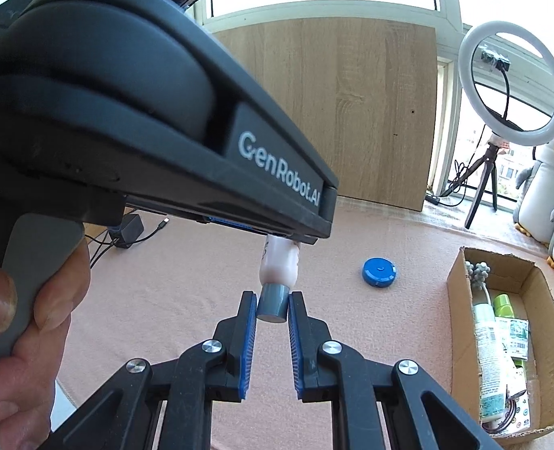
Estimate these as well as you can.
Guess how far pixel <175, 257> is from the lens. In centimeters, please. 39.0
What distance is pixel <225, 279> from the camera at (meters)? 0.347
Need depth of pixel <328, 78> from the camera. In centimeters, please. 45.6
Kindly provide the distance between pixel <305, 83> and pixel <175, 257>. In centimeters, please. 44.0
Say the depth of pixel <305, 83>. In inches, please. 18.9
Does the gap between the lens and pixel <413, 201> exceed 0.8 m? No.
